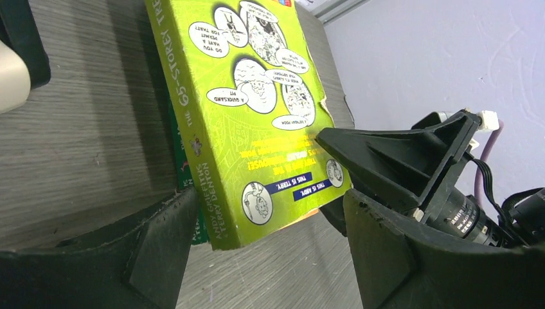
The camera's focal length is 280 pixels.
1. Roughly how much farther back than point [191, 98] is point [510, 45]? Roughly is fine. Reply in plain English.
by 28 cm
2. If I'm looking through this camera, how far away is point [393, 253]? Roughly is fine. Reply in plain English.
Depth: 8 cm.
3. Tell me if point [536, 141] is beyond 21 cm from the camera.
yes
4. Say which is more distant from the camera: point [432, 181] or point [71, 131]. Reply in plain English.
Point [432, 181], by depth.
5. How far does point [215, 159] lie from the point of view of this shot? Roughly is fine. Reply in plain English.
14 cm from the camera.
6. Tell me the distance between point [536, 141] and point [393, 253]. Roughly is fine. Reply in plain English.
Somewhere around 49 cm.
